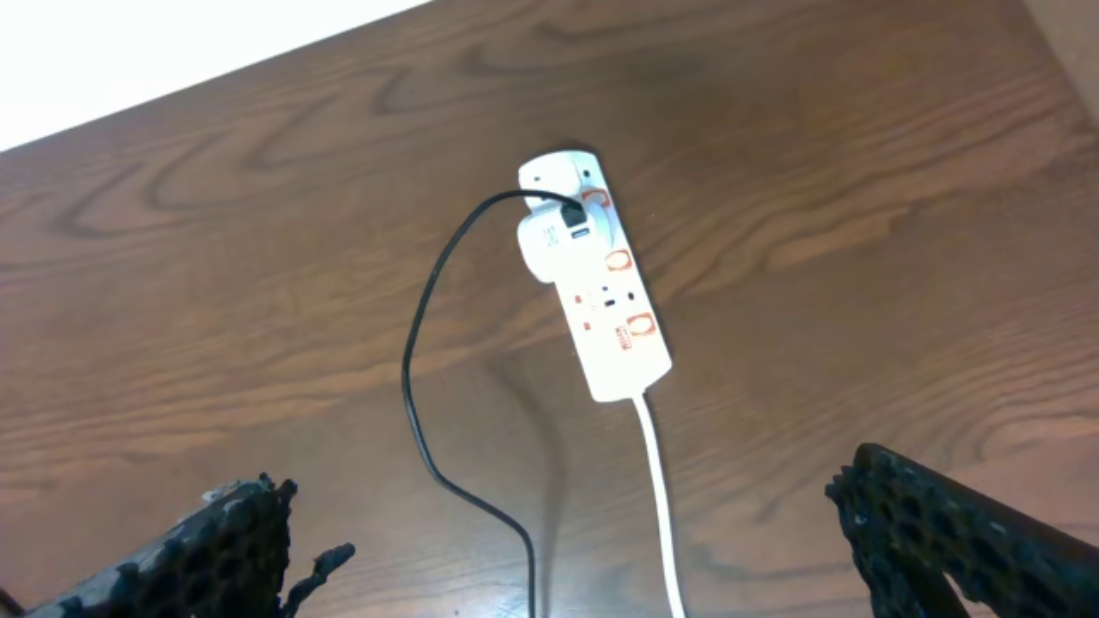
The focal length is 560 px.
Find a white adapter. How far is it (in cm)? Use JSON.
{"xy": [577, 254], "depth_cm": 41.0}
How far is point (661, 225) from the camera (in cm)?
46.7
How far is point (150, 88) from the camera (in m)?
0.543
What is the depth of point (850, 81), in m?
0.473
